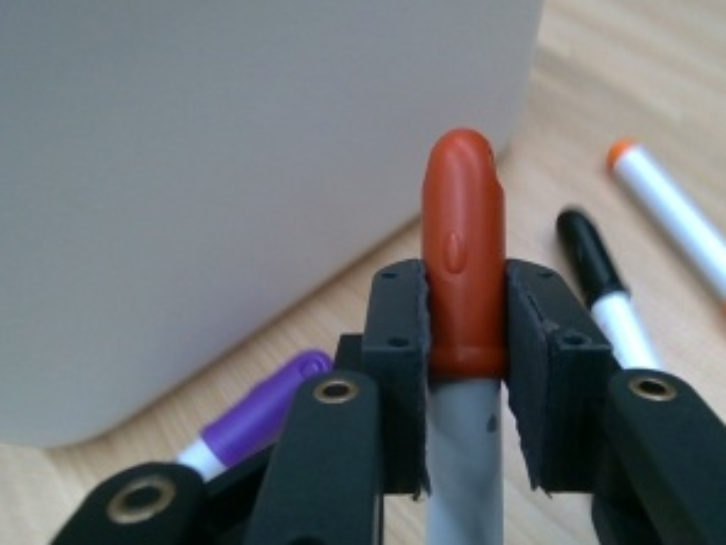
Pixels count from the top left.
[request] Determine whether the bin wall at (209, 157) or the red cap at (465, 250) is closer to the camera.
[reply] The red cap.
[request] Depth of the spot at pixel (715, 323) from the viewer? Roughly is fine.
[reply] Depth: 191 mm.
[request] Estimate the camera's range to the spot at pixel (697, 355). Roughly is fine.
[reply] Close to 184 mm.
